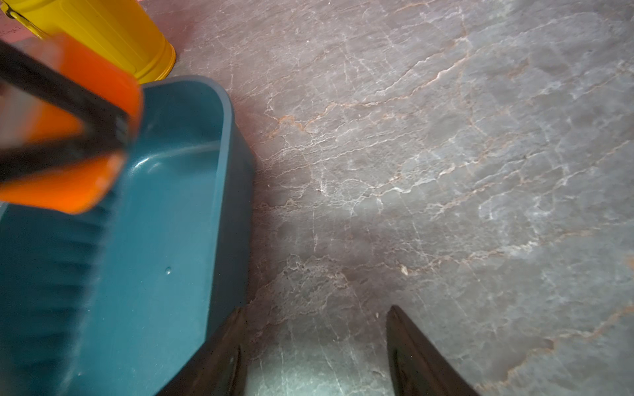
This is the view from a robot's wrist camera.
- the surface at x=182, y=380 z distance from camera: 2.4 in
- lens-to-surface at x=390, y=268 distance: 6.0 in
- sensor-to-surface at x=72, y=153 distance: 3.2 in
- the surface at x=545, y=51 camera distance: 7.4 in
